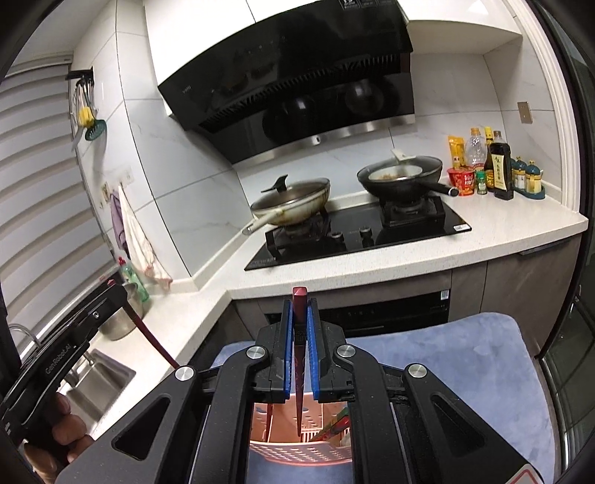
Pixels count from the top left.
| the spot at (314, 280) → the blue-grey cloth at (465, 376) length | 44 centimetres |
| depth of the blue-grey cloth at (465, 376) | 27 centimetres |
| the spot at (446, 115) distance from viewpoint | 76 centimetres |
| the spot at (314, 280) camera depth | 61 centimetres |
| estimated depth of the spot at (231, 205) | 106 centimetres |
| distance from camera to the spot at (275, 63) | 56 centimetres |
